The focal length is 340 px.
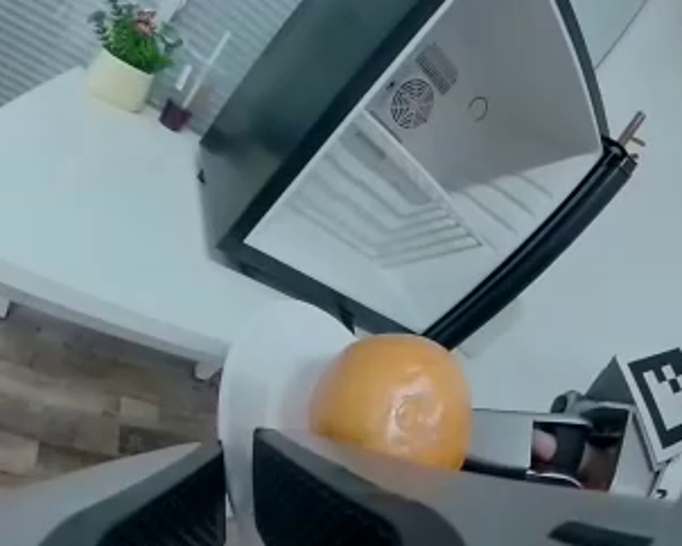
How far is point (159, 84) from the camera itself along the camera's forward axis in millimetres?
548

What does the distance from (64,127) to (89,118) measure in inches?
2.97

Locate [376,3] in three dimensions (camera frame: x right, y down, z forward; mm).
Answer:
(49, -269, 297)

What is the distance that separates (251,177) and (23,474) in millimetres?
869

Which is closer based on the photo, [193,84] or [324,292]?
[324,292]

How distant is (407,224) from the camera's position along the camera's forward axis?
2.252 ft

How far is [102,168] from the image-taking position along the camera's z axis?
0.32 meters

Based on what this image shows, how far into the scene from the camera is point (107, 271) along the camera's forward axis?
227 millimetres

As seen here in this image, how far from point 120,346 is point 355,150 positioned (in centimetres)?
98.1

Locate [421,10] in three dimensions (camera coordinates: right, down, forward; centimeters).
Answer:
(8.1, -22.4, 25.8)

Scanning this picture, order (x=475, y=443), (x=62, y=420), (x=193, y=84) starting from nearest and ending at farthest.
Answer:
(x=475, y=443), (x=193, y=84), (x=62, y=420)

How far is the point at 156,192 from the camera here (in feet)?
1.22

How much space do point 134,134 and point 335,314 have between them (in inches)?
16.43

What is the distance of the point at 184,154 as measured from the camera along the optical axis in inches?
20.99

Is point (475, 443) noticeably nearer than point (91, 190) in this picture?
Yes

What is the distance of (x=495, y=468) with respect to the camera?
0.557ft

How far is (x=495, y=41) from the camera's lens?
445 millimetres

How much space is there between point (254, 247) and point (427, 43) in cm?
42.7

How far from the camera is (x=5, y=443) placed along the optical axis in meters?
0.51

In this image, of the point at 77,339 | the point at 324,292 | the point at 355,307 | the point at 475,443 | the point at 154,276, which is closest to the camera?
the point at 475,443

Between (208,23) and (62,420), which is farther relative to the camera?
(62,420)

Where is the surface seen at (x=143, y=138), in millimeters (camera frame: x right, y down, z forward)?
(-304, -218, 454)
